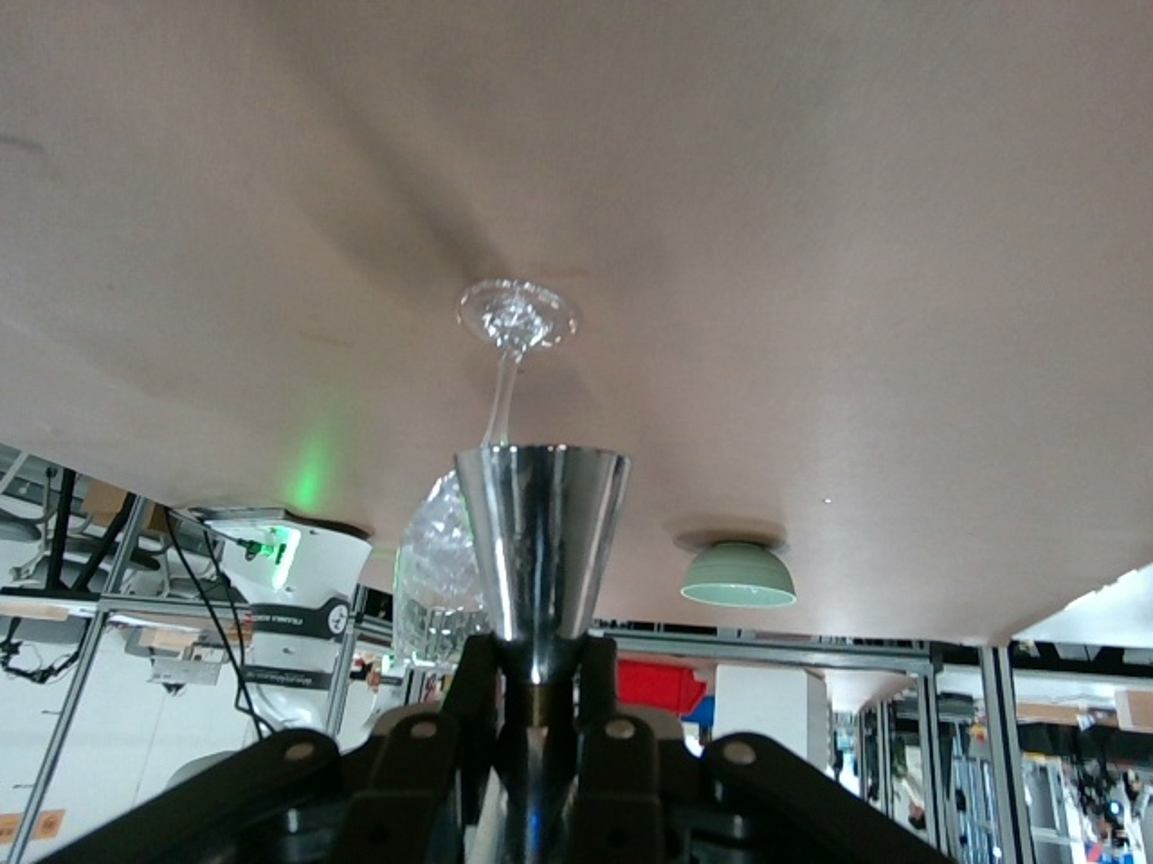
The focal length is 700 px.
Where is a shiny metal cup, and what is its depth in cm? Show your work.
Pixel: (543, 504)
Endpoints: (542, 447), (548, 683)
Span in pixels = √((548 - 542)² + (683 - 447)²) = 236 px
True span ≈ 4.7 cm
Distance = focal length · true span / span in pixels = 700 · 4.7 / 236 = 13.9 cm
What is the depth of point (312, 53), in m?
0.248
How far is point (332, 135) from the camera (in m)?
0.284
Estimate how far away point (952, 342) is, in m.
0.382
